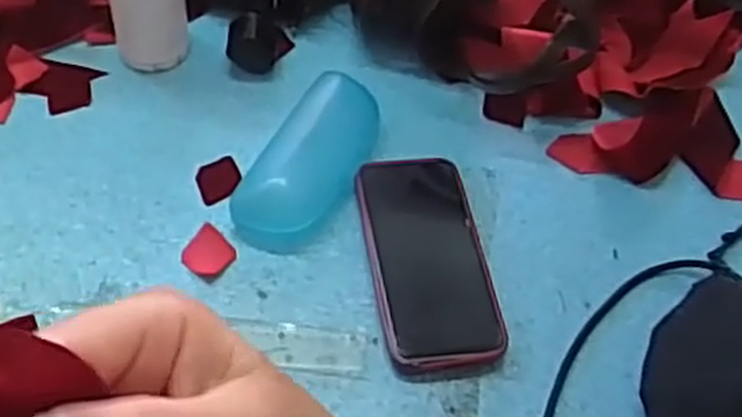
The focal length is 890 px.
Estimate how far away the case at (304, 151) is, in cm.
66.0
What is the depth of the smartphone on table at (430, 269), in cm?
61.5
